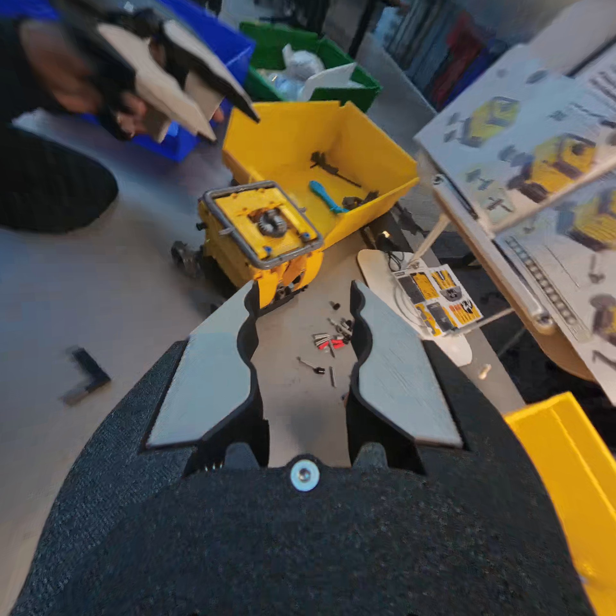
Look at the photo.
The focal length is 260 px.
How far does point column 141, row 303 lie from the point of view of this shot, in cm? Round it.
Point column 141, row 303 sits about 27 centimetres away.

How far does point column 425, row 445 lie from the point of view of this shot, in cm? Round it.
Point column 425, row 445 sits about 6 centimetres away.

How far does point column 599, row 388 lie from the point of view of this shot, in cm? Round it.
Point column 599, row 388 sits about 142 centimetres away.

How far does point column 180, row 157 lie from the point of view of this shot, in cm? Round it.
Point column 180, row 157 sits about 39 centimetres away.

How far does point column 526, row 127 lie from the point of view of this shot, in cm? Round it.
Point column 526, row 127 sits about 27 centimetres away.

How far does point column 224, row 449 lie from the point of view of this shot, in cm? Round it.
Point column 224, row 449 sits about 7 centimetres away.

